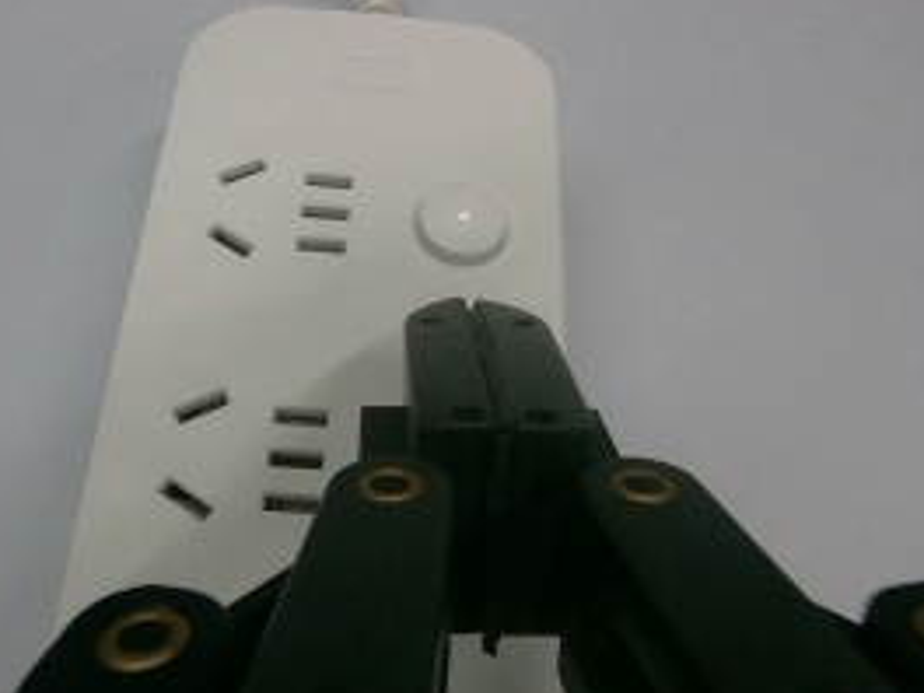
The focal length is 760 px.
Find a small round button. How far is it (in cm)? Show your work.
Pixel: (460, 211)
Opposite edges: (418, 225), (505, 225)
Span in pixels = 505 − 418 = 87 px
Physical span ≈ 1.4 cm
Depth = focal length × physical span ÷ span in pixels = 760 × 1.4 ÷ 87 = 12.2 cm
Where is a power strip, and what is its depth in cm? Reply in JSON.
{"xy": [358, 201], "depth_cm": 12.7}
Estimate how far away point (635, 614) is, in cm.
6.6
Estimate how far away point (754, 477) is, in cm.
14.6
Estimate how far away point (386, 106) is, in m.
0.135
